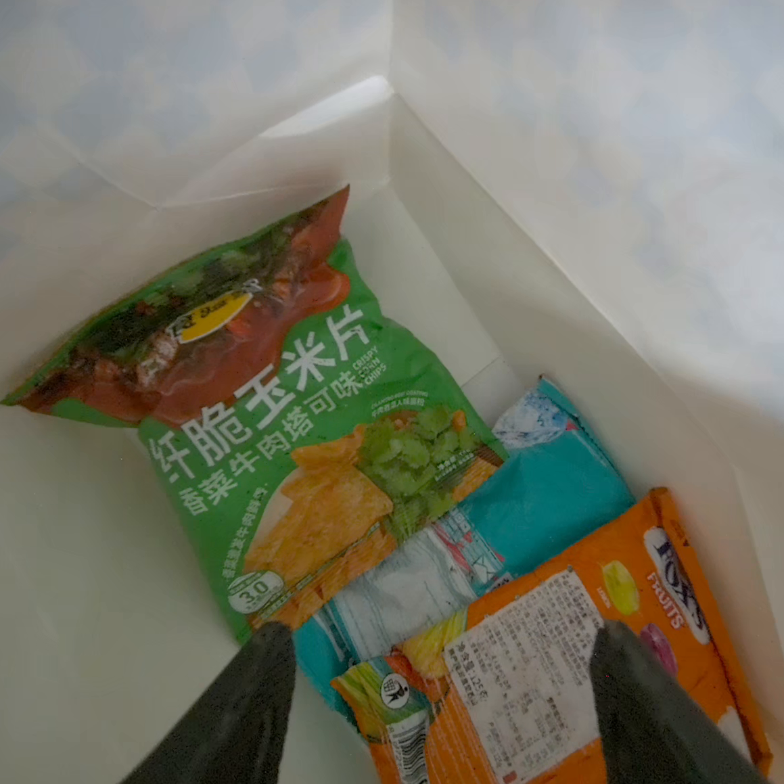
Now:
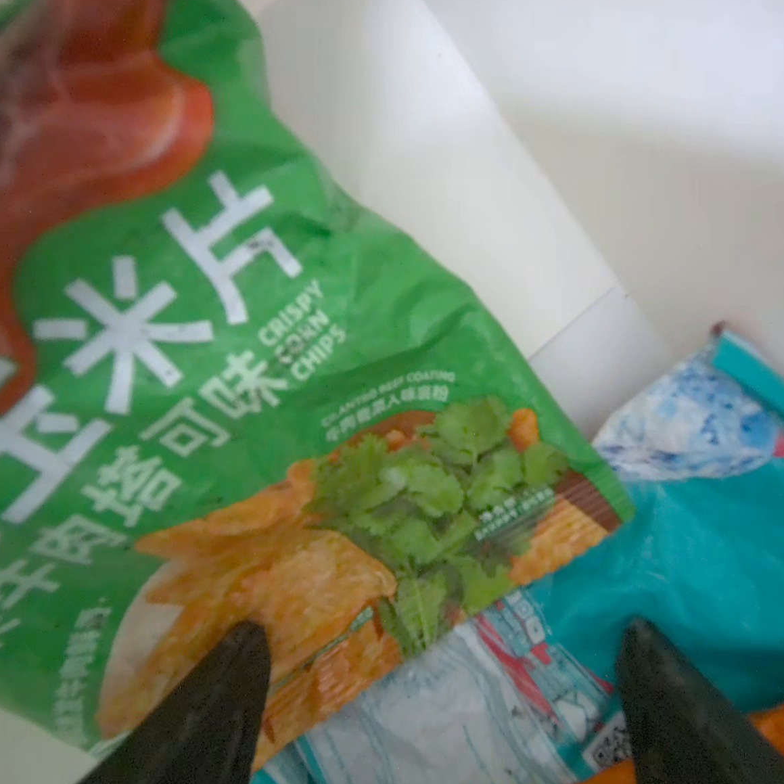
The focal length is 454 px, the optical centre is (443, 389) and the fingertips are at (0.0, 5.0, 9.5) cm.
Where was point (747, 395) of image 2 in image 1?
[553, 404]
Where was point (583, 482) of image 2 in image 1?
[487, 449]
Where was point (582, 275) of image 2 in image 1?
[485, 350]
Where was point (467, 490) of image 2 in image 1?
[432, 452]
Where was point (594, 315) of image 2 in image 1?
[490, 368]
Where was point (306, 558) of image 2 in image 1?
[349, 488]
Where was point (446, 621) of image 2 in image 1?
[419, 526]
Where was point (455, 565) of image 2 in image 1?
[424, 496]
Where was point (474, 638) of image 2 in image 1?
[432, 534]
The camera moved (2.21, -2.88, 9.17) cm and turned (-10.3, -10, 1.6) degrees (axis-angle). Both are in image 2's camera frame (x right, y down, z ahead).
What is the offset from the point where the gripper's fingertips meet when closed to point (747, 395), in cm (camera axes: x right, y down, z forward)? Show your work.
Match in image 1: (553, 404)
Lens distortion: small
With the camera's turn undone = (553, 404) rotated by (10.3, 10, -1.6) degrees = (643, 316)
Shift in x = 643 − 747 = -104 px
Pixels from centre = 643 − 443 = 200 px
Depth = (focal length × move right − pixels from centre × move ahead) ÷ shift = (454 × 2.21 − 200 × 9.17) ÷ (-104) = (1003.34 − 1834) ÷ (-104) = -830.66 ÷ (-104) = 8.0 cm
Right of the camera = (x − centre x) × depth ÷ focal length = (747 − 443) × 8.0 ÷ 454 = 5.4 cm
Down from the camera = (y − centre y) × depth ÷ focal length = (395 − 389) × 8.0 ÷ 454 = 0.1 cm
From the fingertips = (right, down, depth) − fingertips = (5.4, 0.1, 8.0) − (0.0, 5.0, 9.5) = (5.4, -4.9, -1.5) cm
Would the fingertips close on that exact spot? no
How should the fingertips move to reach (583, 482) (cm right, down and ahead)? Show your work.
Match in image 1: (487, 449)
Lens distortion: small
With the camera's turn undone = (487, 449) rotated by (10.3, 10, -1.6) degrees = (569, 365)
Shift in y = 365 − 482 = -117 px
Pixels from centre = 365 − 389 = -24 px
Depth = (focal length × move down − pixels from centre × move ahead) ÷ shift = (454 × (-2.88) − (-24) × 9.17) ÷ (-117) = (-1307.52 − (-220.08)) ÷ (-117) = -1087.44 ÷ (-117) = 9.3 cm
Right of the camera = (x − centre x) × depth ÷ focal length = (583 − 443) × 9.3 ÷ 454 = 2.9 cm
Down from the camera = (y − centre y) × depth ÷ focal length = (482 − 389) × 9.3 ÷ 454 = 1.9 cm
From the fingertips = (right, down, depth) − fingertips = (2.9, 1.9, 9.3) − (0.0, 5.0, 9.5) = (2.9, -3.1, -0.2) cm
Would the fingertips close on that exact spot? no
